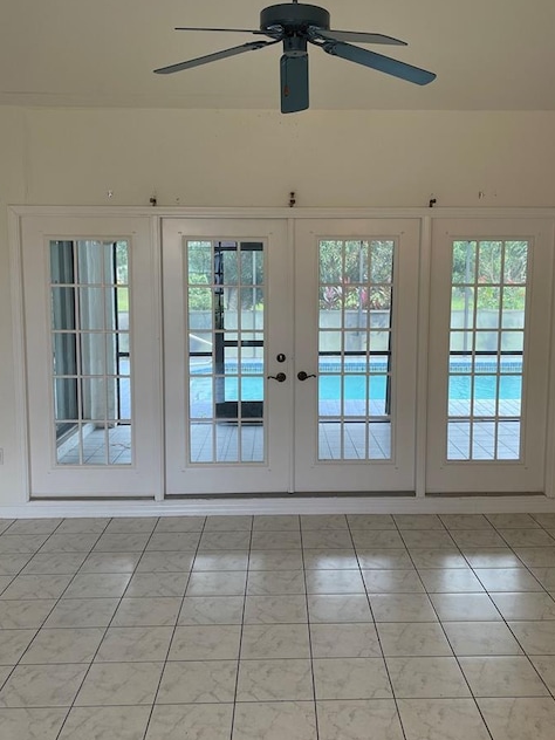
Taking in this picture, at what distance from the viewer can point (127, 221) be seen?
12.4ft

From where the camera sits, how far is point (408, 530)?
147 inches

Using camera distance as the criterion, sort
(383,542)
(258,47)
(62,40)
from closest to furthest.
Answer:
(258,47) < (62,40) < (383,542)

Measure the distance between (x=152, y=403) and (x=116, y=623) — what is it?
59.8 inches

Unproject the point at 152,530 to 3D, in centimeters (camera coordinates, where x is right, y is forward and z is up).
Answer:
(-82, 381, -106)

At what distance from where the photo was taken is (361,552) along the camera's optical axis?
3465 millimetres

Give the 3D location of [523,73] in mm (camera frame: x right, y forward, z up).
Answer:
(1472, 3222, 1772)

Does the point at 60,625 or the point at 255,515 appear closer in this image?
the point at 60,625

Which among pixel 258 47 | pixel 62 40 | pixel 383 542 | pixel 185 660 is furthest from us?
pixel 383 542

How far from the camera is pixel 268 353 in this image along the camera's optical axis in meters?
3.91

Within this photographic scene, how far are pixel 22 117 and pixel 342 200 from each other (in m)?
2.15

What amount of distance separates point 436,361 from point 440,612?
1.69 meters

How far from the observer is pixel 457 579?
10.3 ft

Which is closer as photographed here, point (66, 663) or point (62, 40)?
point (66, 663)

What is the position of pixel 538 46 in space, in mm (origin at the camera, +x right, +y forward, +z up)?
(1453, 2999, 1805)

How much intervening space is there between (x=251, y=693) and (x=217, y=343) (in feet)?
7.21

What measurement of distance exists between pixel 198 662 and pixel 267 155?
2.95 meters

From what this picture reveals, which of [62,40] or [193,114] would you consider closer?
[62,40]

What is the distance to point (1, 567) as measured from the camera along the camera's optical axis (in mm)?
3368

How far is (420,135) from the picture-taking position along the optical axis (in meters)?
3.64

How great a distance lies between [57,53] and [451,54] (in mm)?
2220

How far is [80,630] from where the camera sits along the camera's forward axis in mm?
2748

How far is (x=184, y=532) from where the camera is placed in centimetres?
377
